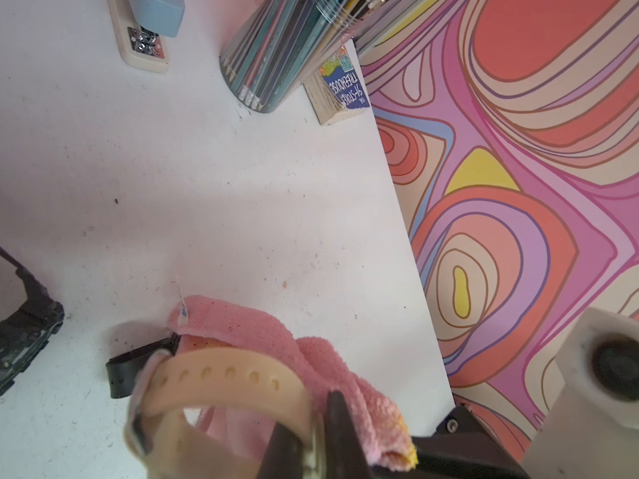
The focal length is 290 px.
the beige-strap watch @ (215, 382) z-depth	0.073 meters
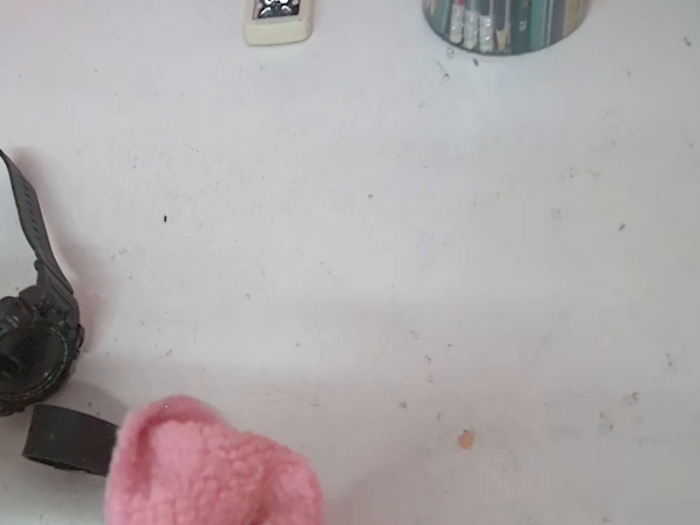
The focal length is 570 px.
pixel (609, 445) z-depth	0.234 meters
